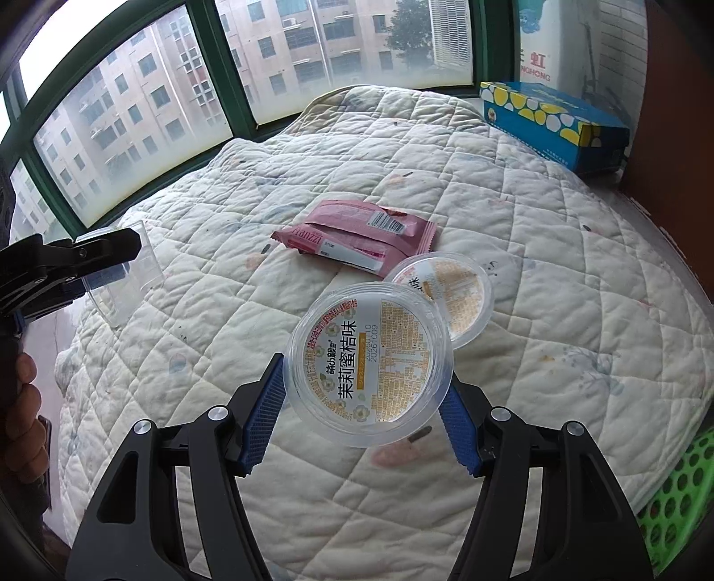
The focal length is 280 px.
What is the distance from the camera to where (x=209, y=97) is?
1.381 ft

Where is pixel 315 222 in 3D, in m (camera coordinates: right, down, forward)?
(-0.038, -0.057, 0.233)

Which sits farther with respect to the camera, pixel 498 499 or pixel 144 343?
pixel 144 343

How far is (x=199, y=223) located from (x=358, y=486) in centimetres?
36.4

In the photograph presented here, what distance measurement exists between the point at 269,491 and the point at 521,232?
0.936 ft

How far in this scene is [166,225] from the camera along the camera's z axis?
0.36 metres

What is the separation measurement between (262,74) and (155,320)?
0.52 meters

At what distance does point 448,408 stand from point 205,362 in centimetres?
19.0

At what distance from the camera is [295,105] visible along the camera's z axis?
1.658ft

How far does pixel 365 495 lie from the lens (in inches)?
4.87

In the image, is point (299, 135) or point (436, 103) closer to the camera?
point (436, 103)

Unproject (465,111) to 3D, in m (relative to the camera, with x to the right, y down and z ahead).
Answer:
(0.186, -0.310, 0.385)

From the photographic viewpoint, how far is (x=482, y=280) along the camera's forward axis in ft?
0.51

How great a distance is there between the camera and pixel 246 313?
21.9 centimetres

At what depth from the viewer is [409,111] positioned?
418 mm

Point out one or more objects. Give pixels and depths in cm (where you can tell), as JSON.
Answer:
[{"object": "quilt", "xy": [558, 268], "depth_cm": 18.8}, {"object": "pink snack wrapper", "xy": [357, 237], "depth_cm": 22.0}, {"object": "clear cup", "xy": [123, 286]}, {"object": "printed lid", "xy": [371, 358], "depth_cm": 11.0}, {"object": "green perforated basket", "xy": [670, 514]}]

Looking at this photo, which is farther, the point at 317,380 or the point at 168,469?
the point at 317,380

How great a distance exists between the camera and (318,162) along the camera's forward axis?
36.4 centimetres
